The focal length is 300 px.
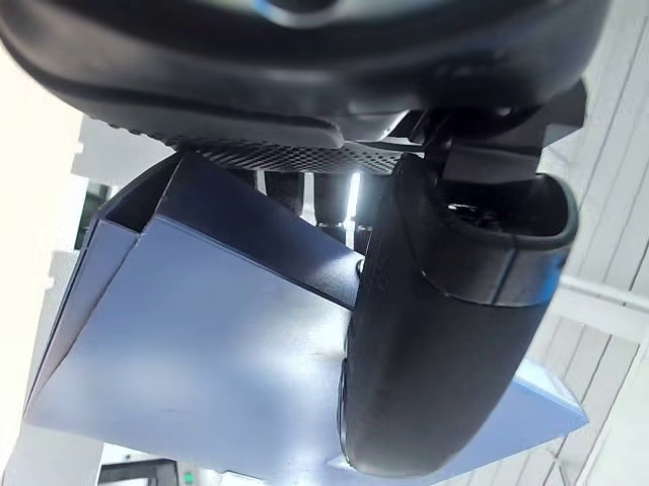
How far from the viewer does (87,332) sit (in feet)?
0.344

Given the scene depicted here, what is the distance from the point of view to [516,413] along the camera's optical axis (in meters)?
0.164

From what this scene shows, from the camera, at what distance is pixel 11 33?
0.044m

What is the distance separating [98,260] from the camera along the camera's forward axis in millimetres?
84

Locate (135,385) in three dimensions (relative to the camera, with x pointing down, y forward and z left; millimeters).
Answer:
(53, 127, 84)

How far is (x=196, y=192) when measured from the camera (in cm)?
8.5

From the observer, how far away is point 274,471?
0.193m

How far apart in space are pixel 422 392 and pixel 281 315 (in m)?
0.051

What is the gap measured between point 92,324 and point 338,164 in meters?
0.097

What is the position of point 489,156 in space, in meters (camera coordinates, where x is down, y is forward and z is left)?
(-0.018, 0.054, -0.027)

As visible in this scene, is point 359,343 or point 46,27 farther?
point 359,343

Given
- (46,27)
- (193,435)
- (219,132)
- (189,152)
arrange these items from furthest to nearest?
(193,435)
(189,152)
(219,132)
(46,27)

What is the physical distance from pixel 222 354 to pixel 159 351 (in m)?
0.023

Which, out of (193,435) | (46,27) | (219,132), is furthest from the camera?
(193,435)

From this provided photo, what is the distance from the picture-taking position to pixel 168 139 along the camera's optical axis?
0.233 ft

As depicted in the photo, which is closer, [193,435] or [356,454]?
[356,454]

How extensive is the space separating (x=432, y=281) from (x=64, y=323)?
0.119m

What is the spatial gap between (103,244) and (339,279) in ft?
0.212

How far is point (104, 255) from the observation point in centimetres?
8.3

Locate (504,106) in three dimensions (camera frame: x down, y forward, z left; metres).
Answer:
(-0.026, 0.051, -0.028)

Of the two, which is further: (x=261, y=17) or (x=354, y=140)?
(x=354, y=140)

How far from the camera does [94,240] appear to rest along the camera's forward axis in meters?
0.080

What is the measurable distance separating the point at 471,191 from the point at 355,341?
0.045 metres
